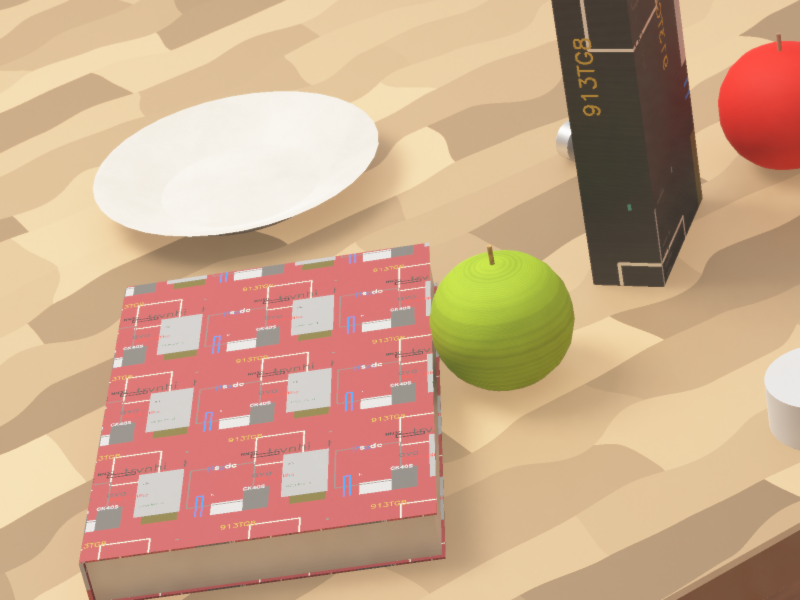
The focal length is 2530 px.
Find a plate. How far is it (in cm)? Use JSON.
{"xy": [235, 164], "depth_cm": 148.4}
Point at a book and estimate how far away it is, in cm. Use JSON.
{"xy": [269, 429], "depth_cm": 120.0}
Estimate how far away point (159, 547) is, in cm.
113.4
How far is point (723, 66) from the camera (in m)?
1.495
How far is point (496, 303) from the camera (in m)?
1.202
